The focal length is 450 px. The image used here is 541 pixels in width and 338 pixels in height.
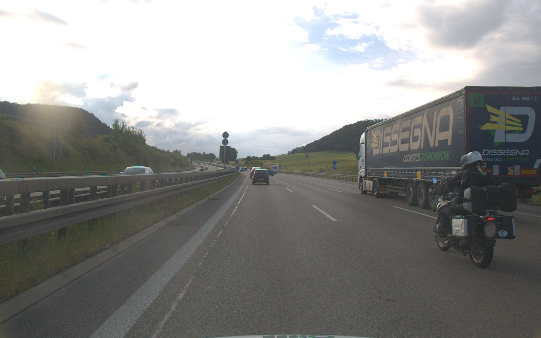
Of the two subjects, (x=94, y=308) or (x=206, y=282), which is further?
(x=206, y=282)

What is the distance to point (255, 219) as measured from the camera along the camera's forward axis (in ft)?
46.2

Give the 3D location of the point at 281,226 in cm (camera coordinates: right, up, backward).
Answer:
(18, -156, -1236)

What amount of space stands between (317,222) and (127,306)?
873cm

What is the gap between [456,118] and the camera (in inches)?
603

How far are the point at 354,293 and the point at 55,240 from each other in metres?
5.13

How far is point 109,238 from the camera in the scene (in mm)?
8622

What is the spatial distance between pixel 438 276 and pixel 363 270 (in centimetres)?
109

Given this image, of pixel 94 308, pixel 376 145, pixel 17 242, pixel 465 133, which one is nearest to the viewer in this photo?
pixel 94 308

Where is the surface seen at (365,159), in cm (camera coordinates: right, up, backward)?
(565, 44, -2842)

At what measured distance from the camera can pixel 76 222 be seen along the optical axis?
24.3 feet

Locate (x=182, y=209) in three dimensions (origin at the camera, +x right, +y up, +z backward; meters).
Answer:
(-3.14, -1.40, -15.49)

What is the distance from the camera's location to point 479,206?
22.9ft

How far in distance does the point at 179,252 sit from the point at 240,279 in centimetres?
228

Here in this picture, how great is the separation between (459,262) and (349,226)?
16.2ft

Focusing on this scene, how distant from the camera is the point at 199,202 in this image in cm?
1949

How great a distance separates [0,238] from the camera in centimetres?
527

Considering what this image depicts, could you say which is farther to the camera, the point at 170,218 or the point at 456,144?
the point at 456,144

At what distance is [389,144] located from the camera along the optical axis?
23.1m

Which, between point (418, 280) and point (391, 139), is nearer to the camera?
point (418, 280)

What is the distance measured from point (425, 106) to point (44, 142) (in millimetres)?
56176

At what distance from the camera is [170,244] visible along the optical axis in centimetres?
932

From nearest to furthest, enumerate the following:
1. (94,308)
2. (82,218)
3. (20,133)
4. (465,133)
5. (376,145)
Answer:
1. (94,308)
2. (82,218)
3. (465,133)
4. (376,145)
5. (20,133)
